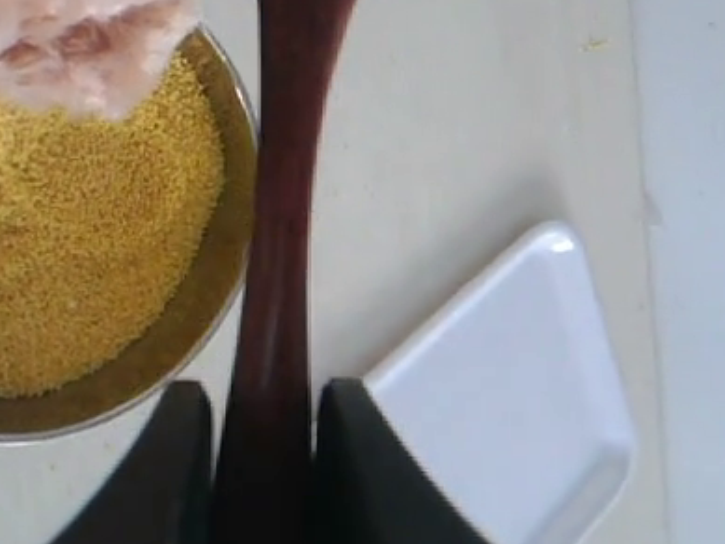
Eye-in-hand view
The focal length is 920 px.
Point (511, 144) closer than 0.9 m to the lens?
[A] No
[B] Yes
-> B
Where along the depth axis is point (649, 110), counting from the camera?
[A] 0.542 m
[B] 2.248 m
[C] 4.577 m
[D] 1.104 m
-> A
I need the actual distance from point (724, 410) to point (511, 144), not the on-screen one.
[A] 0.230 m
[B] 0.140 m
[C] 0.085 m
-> A
